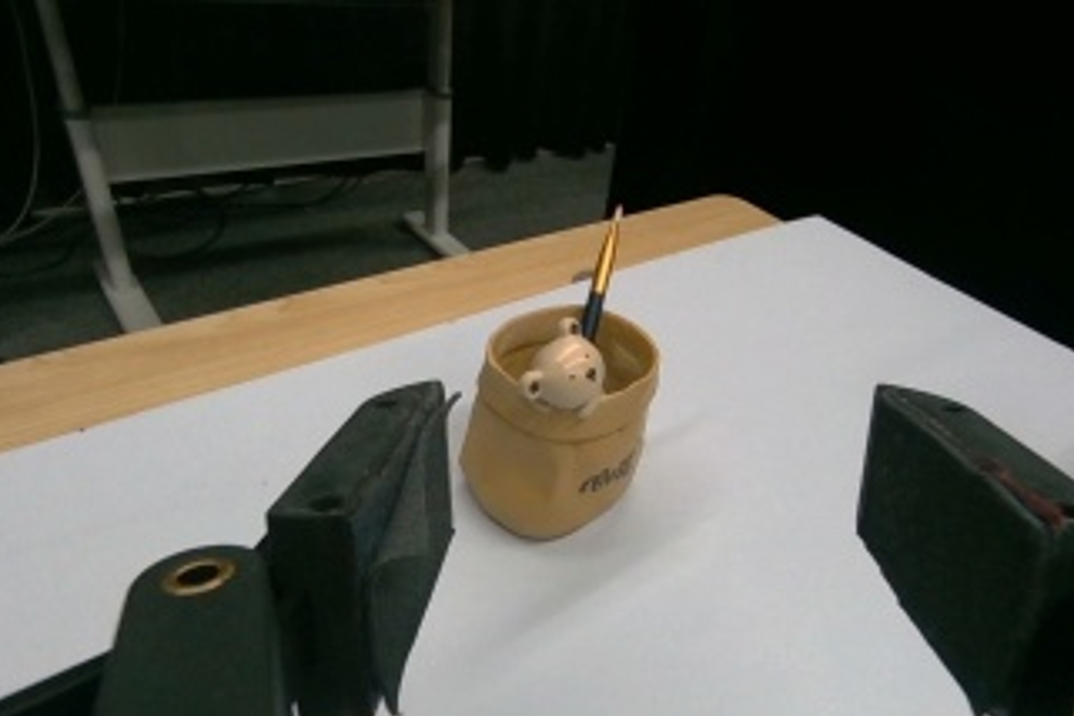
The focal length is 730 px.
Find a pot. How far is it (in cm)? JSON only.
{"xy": [553, 429], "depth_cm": 28.8}
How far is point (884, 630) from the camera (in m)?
0.32
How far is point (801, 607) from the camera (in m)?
0.32
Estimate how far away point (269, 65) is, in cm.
168.8
